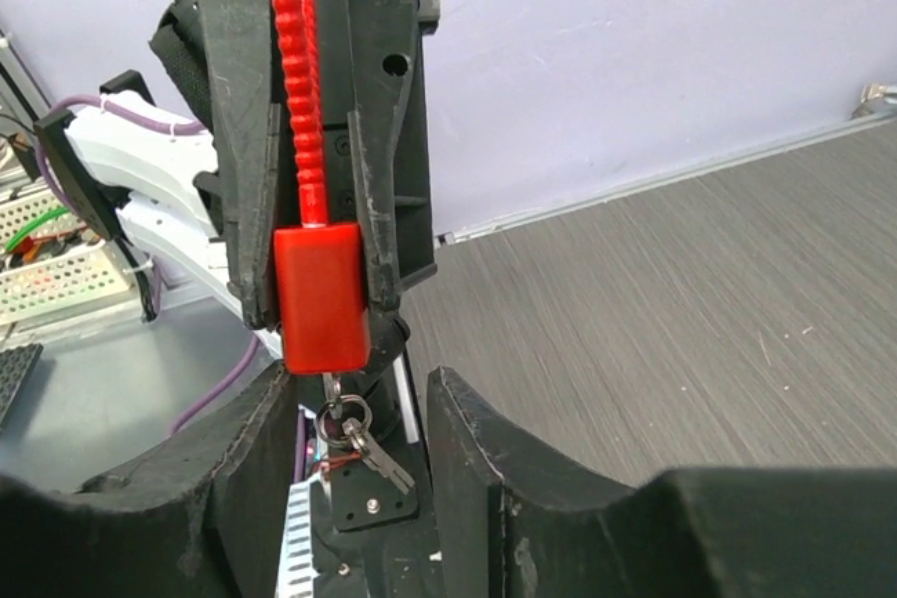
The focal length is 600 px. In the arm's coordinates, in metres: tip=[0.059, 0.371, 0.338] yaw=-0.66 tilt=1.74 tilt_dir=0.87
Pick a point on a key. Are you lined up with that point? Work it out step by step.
Key: at (376, 459)
Where the gripper would land if lowered vertically: (360, 377)
Gap right in the picture ≈ -0.072 m, ignoring height (the point only appears right of the landing spot because of the viewpoint)
Gap up in the picture ≈ 0.194 m, ignoring height (the point only appears below the landing spot because of the viewpoint)
Picture right, in the arm's axes = (cos(yaw), sin(yaw)) = (cos(-0.66), sin(-0.66)) = (0.790, -0.613)
Picture up, in the arm's axes = (-sin(yaw), cos(yaw)) = (0.613, 0.790)
Move = gap right × picture right + gap up × picture up = -0.072 × (0.790, -0.613) + 0.194 × (0.613, 0.790) = (0.062, 0.197) m
Goal = tip + move = (0.059, 0.371) + (0.062, 0.197) = (0.121, 0.568) m
Length of the move = √(0.062² + 0.197²) = 0.207 m
Lined up (within 0.02 m)? 0.207 ≥ 0.02, so no
